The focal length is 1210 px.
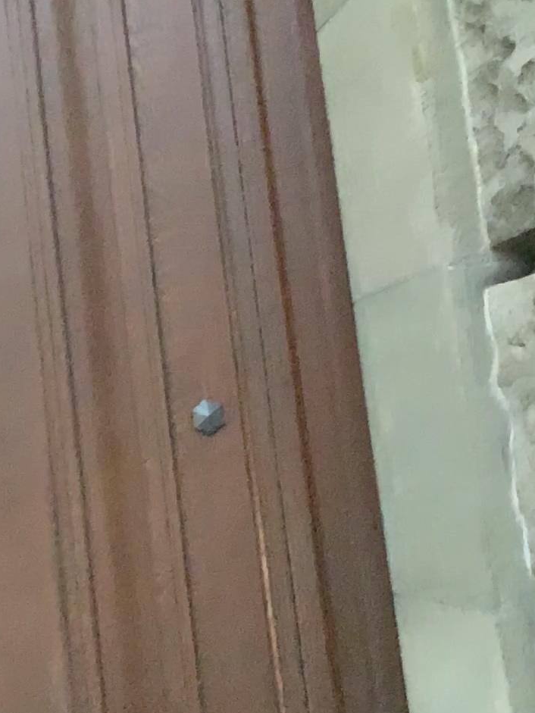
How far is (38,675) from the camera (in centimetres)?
201

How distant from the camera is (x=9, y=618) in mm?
2010

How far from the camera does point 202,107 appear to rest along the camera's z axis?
216cm

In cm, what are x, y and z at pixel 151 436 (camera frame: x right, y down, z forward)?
(-20, 14, 210)

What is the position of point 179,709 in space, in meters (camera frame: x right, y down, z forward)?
(-0.15, 0.59, 2.06)

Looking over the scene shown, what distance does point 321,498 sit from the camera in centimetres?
211

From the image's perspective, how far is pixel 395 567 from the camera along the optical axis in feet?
6.88

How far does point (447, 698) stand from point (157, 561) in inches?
20.7

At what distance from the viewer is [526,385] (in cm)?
171

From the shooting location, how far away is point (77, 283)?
208 cm

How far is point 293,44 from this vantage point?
2.19m

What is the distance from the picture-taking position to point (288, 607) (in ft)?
6.88

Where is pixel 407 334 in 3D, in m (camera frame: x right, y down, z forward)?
(0.23, -0.04, 1.97)
